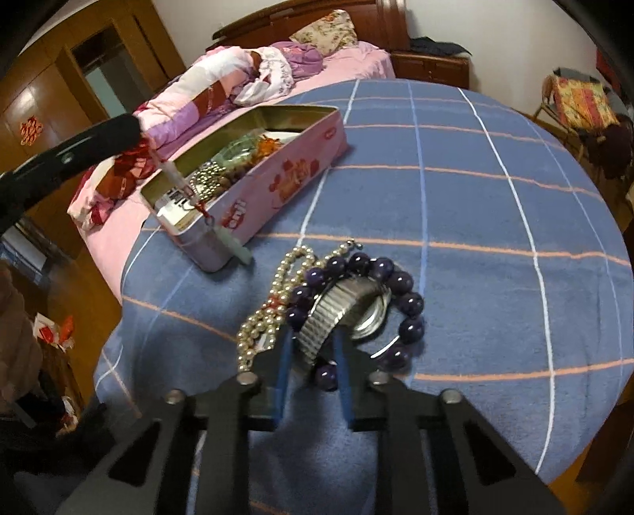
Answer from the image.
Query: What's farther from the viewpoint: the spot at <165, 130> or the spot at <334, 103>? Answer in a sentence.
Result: Of the spot at <165, 130> and the spot at <334, 103>, the one farther from the camera is the spot at <165, 130>.
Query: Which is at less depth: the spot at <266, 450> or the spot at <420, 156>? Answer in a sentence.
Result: Looking at the spot at <266, 450> and the spot at <420, 156>, what sits nearer the lens is the spot at <266, 450>.
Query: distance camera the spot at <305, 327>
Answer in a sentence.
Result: The distance from the camera to the spot at <305, 327> is 12.5cm.
